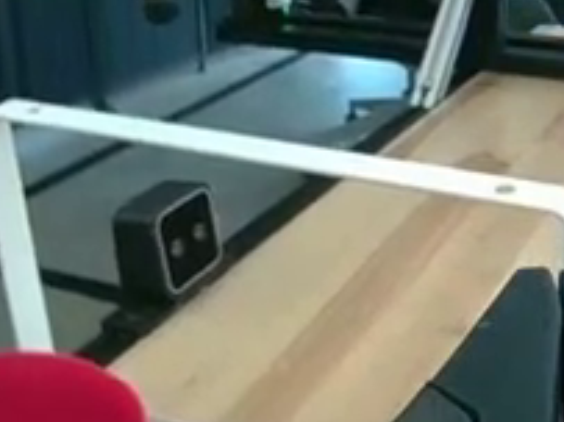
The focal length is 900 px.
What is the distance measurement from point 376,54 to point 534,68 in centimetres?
15.8

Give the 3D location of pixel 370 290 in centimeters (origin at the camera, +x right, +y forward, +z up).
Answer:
(4.7, 47.0, -4.0)

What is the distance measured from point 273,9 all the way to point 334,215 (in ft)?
1.414

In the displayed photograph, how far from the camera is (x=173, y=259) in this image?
1.510 feet

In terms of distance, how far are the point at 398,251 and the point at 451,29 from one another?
0.303 meters

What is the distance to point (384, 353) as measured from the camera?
417 mm

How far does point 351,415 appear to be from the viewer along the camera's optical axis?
0.380m

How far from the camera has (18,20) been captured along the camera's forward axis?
2737 mm

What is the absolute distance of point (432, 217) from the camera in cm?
54.2

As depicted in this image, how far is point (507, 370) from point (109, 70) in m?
3.089

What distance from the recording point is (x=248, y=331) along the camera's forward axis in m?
0.447

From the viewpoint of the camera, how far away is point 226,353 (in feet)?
1.415

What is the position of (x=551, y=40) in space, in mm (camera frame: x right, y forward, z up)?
(250, 810, 160)

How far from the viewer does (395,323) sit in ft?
1.445

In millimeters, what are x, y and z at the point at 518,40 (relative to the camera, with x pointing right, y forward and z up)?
(219, 816, 159)

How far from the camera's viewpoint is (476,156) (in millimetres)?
624
